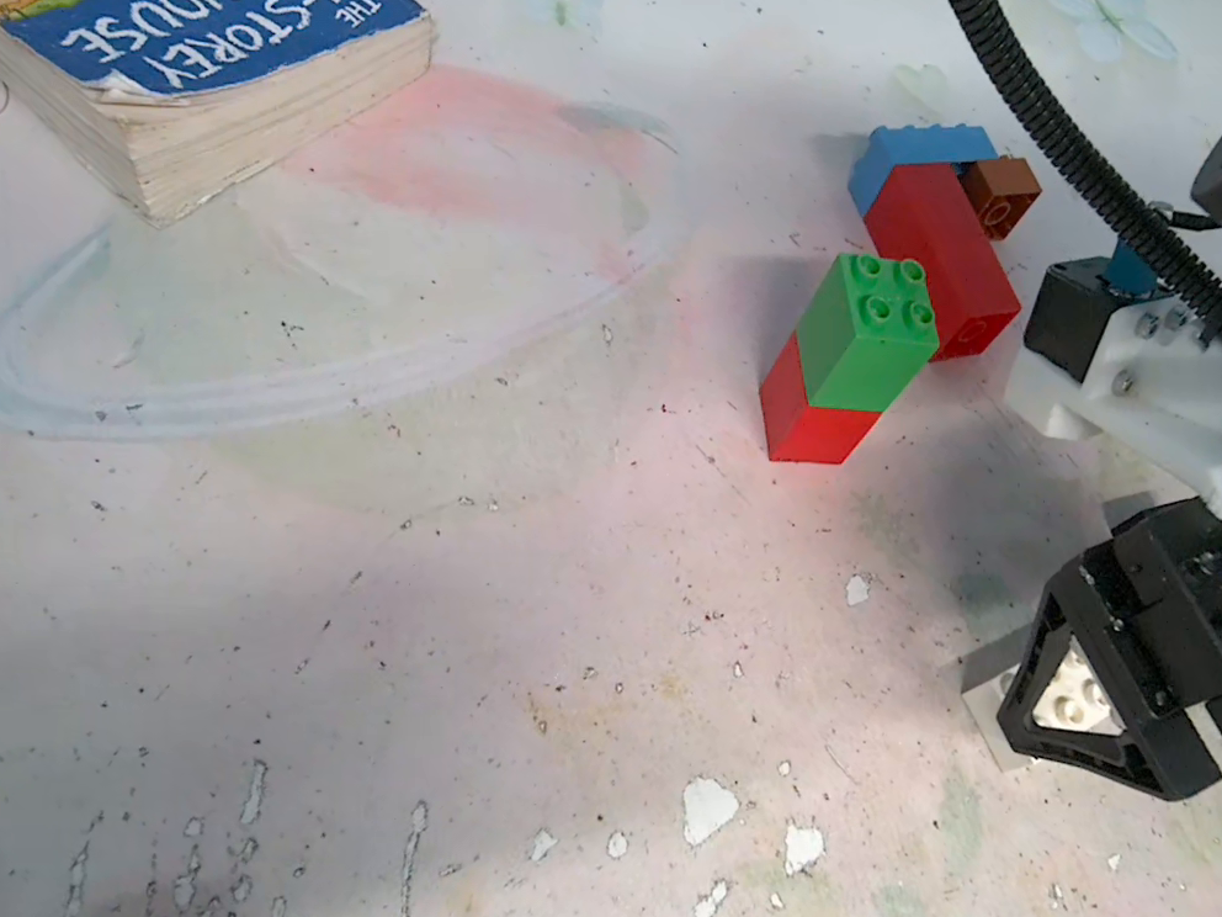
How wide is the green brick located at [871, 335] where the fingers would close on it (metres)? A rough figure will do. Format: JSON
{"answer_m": 0.05}
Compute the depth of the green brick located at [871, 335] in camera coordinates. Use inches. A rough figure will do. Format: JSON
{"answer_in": 11}
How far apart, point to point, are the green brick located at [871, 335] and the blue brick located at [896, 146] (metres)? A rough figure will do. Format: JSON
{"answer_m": 0.15}
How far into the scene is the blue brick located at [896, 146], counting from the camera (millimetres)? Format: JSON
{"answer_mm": 375}
